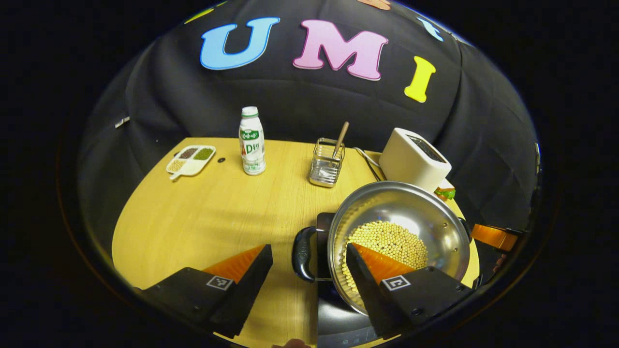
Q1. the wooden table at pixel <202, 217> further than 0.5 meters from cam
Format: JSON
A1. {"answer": false}

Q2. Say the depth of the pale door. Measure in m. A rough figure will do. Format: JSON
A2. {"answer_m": null}

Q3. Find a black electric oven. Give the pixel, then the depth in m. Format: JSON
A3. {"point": null, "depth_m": null}

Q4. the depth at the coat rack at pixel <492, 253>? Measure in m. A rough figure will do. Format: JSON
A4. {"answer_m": null}

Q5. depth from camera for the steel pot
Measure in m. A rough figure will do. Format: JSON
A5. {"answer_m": 0.26}

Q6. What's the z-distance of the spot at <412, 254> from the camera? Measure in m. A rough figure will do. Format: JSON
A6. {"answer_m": 0.20}

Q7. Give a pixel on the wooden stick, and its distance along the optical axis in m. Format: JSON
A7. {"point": [341, 137], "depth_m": 0.41}

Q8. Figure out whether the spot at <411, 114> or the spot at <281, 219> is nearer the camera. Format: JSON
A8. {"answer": "spot at <281, 219>"}

